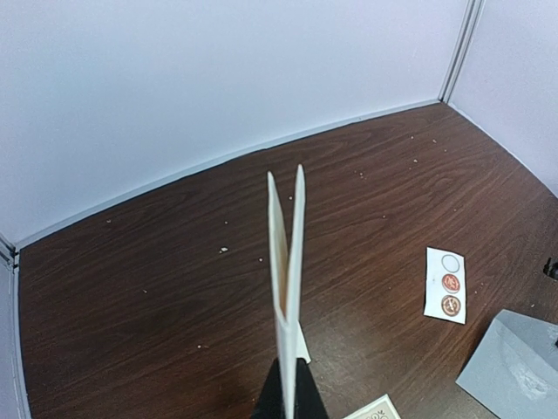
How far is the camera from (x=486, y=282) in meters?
0.383

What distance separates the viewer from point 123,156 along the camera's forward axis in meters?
0.434

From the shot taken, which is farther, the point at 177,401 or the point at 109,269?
the point at 109,269

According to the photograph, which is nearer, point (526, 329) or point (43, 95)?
point (43, 95)

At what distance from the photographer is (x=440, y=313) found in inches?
13.88

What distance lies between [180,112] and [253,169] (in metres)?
0.163

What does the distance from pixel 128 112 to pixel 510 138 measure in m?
0.914

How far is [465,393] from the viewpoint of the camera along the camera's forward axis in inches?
11.11

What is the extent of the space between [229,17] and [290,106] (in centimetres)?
22.2

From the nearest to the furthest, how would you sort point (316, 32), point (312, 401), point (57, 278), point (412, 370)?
point (312, 401) < point (412, 370) < point (57, 278) < point (316, 32)

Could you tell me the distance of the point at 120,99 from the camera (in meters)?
0.369

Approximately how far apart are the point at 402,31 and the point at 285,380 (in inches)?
27.63

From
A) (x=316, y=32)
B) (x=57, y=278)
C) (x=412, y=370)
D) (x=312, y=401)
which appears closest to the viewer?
(x=312, y=401)

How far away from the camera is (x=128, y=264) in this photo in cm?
38.6

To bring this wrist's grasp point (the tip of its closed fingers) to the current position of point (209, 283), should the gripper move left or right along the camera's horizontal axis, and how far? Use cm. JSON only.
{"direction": "left", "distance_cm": 10.4}

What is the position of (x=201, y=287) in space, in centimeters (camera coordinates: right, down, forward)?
(-11.3, 9.1, 37.1)

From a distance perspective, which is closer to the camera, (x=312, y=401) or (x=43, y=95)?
(x=312, y=401)

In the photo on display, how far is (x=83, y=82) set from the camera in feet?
1.042

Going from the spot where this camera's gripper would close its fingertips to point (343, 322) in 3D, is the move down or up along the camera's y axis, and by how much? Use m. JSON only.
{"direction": "down", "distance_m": 0.076}

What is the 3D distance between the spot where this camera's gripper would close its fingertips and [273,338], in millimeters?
257

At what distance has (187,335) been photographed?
0.329m

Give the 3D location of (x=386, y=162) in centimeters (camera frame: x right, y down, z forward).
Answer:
(19.4, -10.9, 54.4)

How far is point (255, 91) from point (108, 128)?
25.7 cm

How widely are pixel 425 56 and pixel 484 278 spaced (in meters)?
0.567

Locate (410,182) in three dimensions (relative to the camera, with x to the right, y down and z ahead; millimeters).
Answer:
(229, -67, 511)

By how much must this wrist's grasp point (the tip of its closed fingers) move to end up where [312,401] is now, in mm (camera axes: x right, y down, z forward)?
(6, -6, -27)

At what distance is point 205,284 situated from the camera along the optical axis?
0.375m
